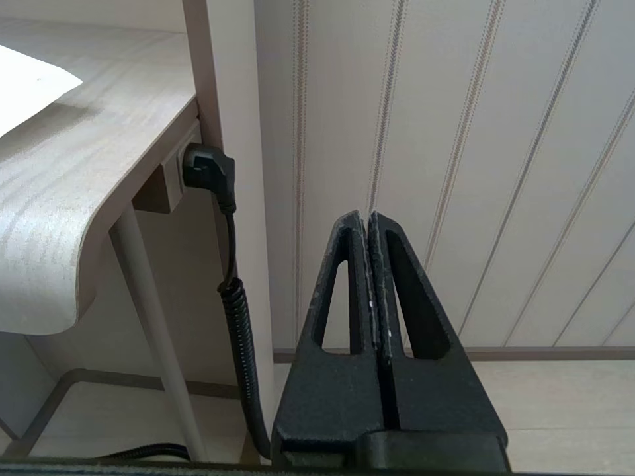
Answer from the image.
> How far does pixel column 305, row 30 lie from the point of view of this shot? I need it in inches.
21.3 inches
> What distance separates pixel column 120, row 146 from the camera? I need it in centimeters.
30.2 centimeters
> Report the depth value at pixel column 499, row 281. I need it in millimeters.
818 millimeters
